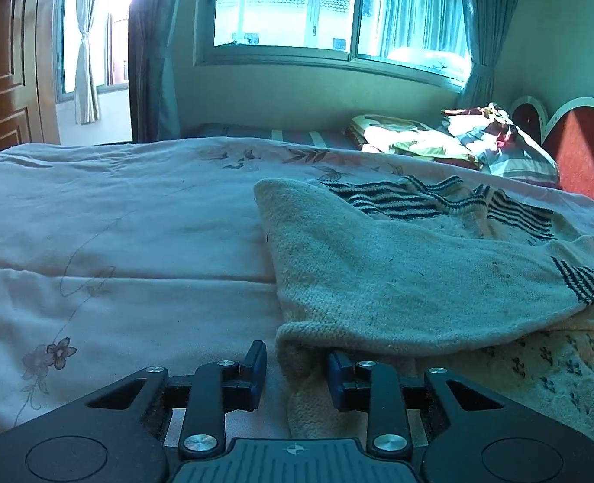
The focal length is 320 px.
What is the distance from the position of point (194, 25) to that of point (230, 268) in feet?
5.93

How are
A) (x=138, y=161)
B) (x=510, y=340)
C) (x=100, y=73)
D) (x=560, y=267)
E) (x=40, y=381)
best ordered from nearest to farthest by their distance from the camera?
(x=40, y=381)
(x=510, y=340)
(x=560, y=267)
(x=138, y=161)
(x=100, y=73)

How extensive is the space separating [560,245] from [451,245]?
16.7cm

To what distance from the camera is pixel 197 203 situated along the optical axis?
296 millimetres

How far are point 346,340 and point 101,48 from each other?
12.914 feet

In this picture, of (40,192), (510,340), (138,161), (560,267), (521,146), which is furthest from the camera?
(521,146)

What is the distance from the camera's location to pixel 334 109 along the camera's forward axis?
1747 mm

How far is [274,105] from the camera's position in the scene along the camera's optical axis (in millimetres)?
1709

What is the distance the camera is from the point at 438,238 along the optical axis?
24.8cm

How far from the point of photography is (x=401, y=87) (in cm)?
171.9

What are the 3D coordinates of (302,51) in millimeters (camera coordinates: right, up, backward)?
(33, 1087, -1617)

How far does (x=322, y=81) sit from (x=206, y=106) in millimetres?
665

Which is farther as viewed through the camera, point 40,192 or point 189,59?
point 189,59

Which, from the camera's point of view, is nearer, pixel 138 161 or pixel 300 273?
pixel 300 273

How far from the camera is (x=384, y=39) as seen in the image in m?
1.72

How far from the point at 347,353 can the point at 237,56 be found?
1.85 metres

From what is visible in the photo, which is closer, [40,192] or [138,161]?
[40,192]

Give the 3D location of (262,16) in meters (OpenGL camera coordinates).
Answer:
(-0.202, 1.362, -1.589)

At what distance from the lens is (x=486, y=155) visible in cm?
127.5

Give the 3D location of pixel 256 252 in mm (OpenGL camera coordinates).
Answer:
(-29, -8, -230)

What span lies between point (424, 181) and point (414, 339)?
11.73 inches

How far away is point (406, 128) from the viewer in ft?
4.99

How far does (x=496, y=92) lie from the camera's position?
5.407 ft
